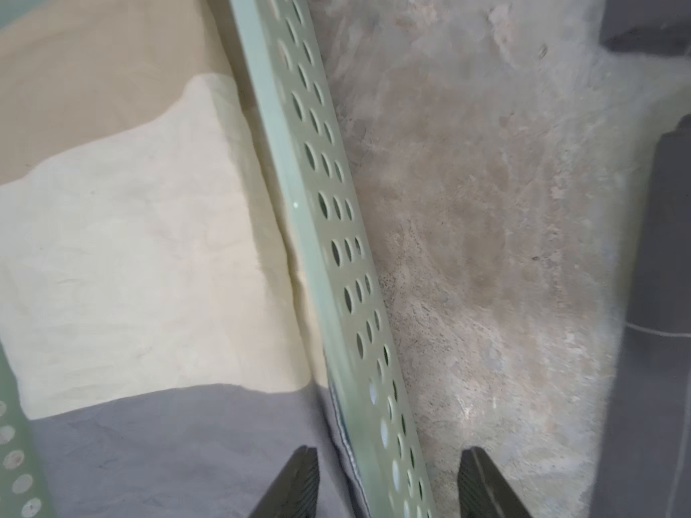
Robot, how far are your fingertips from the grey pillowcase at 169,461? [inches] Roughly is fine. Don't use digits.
Five inches

